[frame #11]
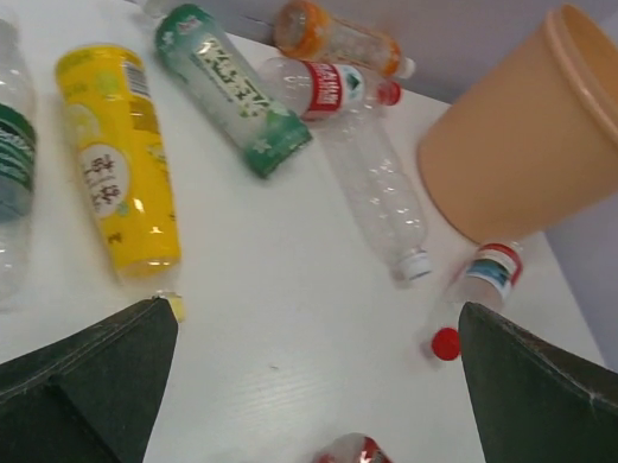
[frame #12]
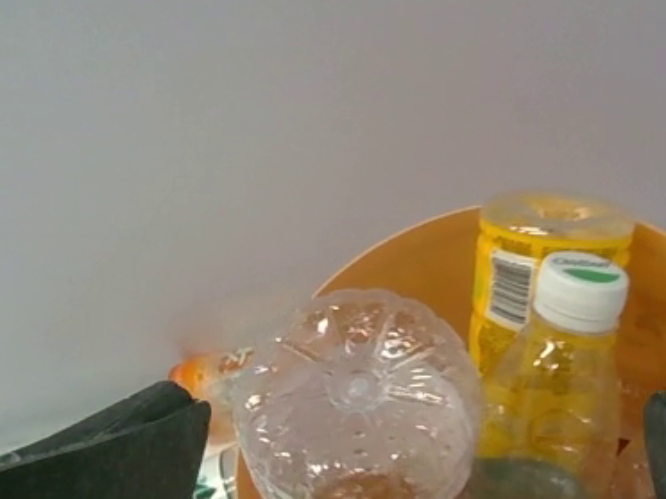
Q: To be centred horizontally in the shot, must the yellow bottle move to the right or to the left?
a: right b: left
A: b
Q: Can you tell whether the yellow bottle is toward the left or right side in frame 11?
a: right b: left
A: b
